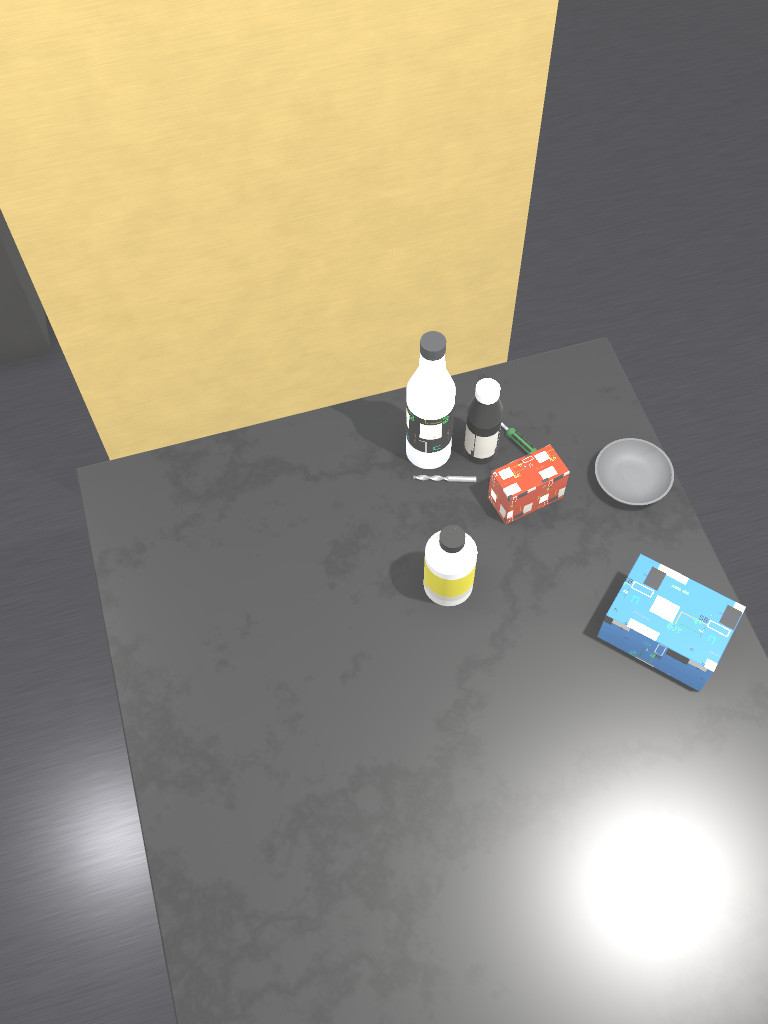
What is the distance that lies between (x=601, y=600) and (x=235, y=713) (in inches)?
18.29

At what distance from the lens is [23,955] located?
183.5cm

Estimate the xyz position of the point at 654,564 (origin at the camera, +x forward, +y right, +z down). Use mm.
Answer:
(1283, 321, 62)

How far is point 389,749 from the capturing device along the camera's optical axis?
1244 millimetres

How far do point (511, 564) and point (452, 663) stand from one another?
0.153 metres

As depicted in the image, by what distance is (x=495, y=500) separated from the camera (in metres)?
1.383

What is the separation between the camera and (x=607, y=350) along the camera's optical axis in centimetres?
152.2

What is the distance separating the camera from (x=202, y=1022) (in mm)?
1107

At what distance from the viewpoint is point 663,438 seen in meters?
2.331

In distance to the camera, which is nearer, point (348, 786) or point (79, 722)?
point (348, 786)

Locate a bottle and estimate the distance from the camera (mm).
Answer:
(483,422), 1347 mm

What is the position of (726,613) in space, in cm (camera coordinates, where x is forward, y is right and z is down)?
(125.1, 39.6, 11.7)

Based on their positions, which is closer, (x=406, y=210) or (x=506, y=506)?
(x=506, y=506)

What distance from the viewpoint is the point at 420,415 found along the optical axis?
132.6cm

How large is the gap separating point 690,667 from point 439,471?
408mm

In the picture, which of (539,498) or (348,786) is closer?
(348,786)

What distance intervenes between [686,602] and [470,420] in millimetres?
344

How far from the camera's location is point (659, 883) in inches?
46.00
